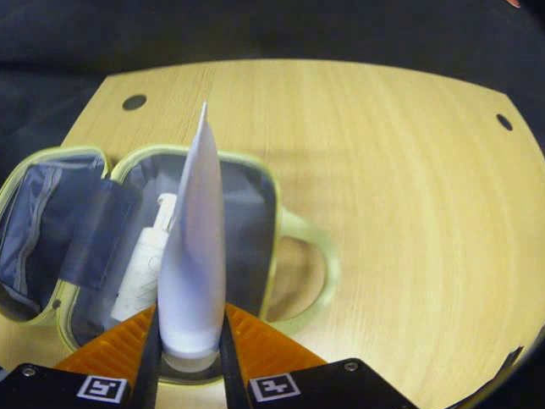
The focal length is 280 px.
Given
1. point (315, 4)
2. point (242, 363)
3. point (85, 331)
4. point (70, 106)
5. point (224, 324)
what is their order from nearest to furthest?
point (242, 363), point (224, 324), point (85, 331), point (315, 4), point (70, 106)

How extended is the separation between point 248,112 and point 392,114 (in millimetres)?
277

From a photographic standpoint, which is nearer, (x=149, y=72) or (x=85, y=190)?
(x=85, y=190)

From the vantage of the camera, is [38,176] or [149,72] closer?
[38,176]

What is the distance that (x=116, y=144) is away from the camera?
0.425m

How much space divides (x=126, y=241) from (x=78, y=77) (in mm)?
512

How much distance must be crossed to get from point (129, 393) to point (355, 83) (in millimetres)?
593

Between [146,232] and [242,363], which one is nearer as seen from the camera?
[242,363]

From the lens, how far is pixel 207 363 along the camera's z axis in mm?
113

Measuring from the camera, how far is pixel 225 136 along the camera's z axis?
42.8cm

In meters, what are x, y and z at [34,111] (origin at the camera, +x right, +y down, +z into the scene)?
(-0.573, -0.271, 0.445)

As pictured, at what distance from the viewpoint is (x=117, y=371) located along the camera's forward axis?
68 millimetres

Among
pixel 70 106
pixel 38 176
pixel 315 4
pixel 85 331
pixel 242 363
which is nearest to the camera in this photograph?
pixel 242 363

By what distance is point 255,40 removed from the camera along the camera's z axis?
0.441m

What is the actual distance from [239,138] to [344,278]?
285 mm

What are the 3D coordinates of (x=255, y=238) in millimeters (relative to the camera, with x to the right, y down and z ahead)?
(-17, 43, 303)

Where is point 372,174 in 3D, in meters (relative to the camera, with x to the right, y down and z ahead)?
(0.164, -0.051, 0.413)

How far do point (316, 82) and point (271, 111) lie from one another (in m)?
0.133

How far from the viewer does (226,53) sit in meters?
0.476

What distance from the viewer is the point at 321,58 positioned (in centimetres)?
49.8

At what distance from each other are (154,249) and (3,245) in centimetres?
24.3

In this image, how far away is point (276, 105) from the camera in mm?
460

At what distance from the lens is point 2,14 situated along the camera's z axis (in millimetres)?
191
